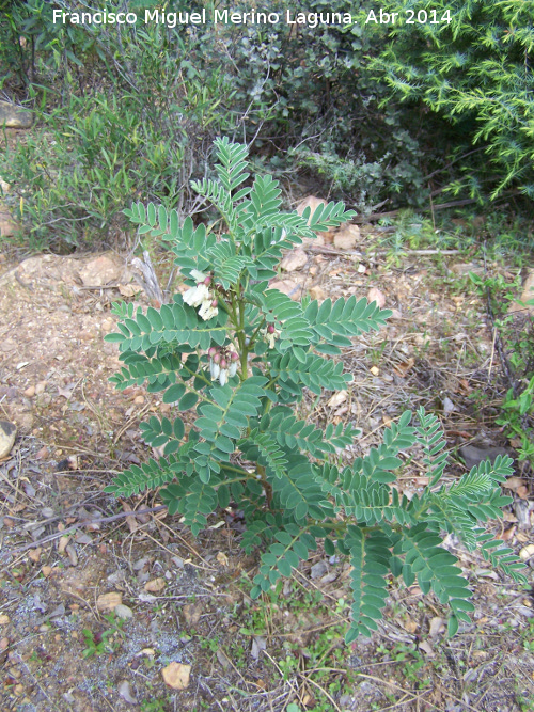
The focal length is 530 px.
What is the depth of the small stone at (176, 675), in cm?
174.0
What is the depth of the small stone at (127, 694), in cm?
170.2
